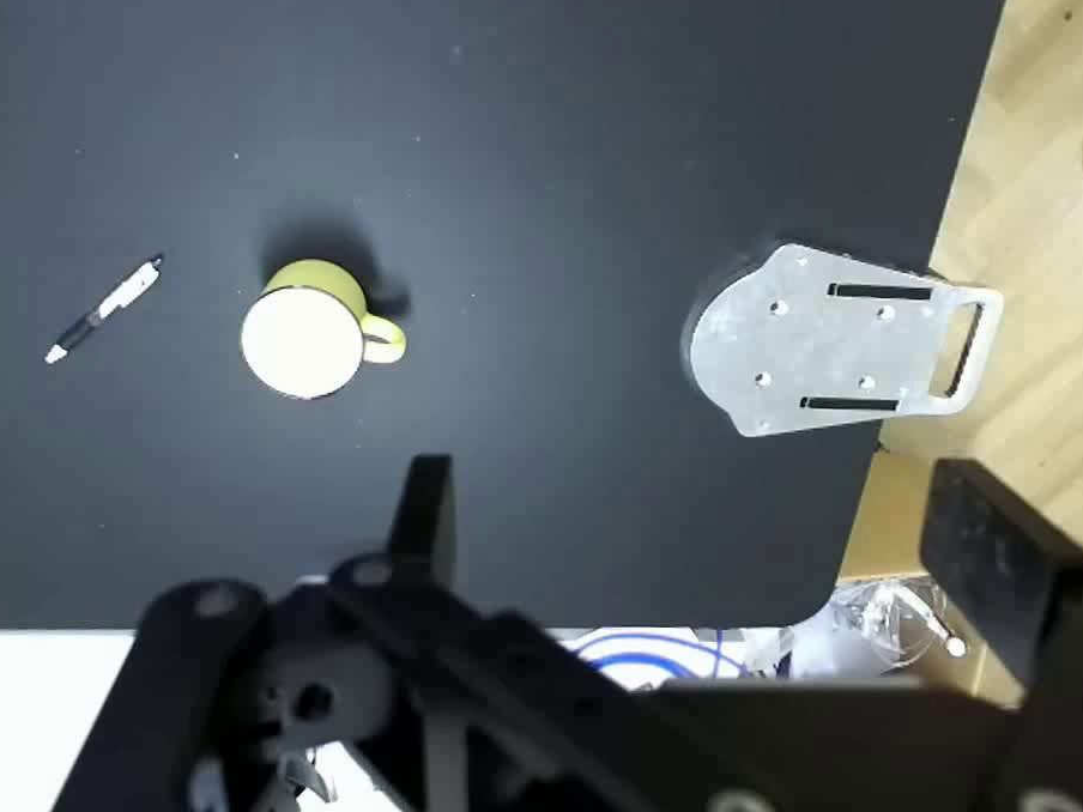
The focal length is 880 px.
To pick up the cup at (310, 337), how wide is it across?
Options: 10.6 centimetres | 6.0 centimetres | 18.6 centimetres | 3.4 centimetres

10.6 centimetres

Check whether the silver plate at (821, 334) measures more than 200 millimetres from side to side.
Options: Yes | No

No

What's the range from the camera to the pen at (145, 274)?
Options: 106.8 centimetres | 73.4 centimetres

73.4 centimetres

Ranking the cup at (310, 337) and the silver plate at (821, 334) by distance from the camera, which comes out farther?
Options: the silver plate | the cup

the silver plate

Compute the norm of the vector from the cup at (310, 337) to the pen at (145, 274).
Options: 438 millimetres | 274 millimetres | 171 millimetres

171 millimetres

